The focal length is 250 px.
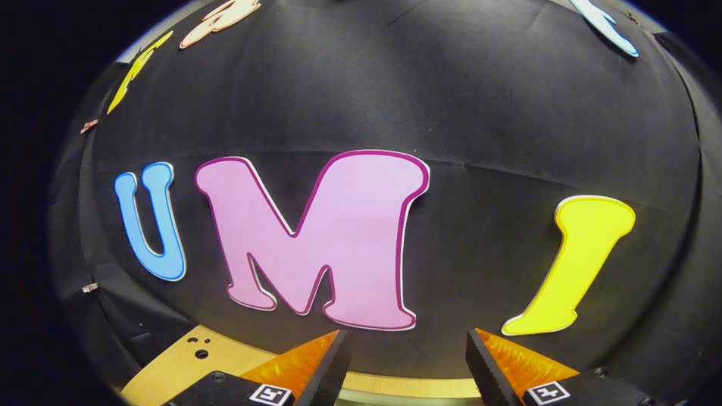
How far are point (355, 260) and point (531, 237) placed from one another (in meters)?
0.23

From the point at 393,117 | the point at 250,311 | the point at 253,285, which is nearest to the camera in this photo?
the point at 393,117

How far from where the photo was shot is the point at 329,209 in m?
0.29

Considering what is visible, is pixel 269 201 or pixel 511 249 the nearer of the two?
pixel 511 249

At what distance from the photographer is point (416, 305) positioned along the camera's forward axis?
12.16 inches

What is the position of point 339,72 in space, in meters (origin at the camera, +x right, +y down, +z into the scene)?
(-0.033, -0.175, 0.248)

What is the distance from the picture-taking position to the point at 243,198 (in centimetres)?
31.7

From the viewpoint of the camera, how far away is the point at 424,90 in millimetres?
232

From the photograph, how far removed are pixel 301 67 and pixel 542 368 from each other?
375 millimetres

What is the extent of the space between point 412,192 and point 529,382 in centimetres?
22.9

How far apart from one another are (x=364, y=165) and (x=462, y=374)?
1.690 ft

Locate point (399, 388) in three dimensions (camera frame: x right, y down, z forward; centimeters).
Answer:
(7.1, 52.1, 43.5)

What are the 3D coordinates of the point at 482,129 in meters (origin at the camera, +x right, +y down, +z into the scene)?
(0.124, -0.094, 0.227)

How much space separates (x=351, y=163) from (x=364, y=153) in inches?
0.78

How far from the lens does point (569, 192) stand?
0.21 m

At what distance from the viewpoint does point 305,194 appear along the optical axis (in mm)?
293

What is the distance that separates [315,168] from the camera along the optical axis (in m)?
0.28

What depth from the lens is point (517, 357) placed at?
2.94 inches

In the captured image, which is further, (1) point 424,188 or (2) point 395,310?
(2) point 395,310

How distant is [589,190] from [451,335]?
32.5 cm

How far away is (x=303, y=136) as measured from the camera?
276 millimetres

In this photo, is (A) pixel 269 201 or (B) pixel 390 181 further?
(A) pixel 269 201

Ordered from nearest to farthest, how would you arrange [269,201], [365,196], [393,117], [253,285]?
1. [393,117]
2. [365,196]
3. [269,201]
4. [253,285]
